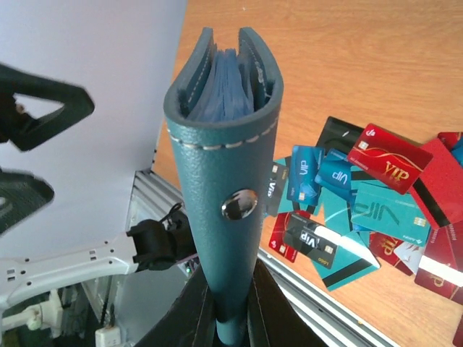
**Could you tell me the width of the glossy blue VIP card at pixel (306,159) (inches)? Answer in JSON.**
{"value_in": 1.6}

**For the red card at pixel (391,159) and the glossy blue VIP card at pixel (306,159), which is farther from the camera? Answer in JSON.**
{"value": "glossy blue VIP card"}

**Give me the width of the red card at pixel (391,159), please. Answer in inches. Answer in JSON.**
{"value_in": 2.1}

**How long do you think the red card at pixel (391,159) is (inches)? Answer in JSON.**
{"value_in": 3.2}

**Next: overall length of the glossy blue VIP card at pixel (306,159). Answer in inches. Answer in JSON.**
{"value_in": 3.3}

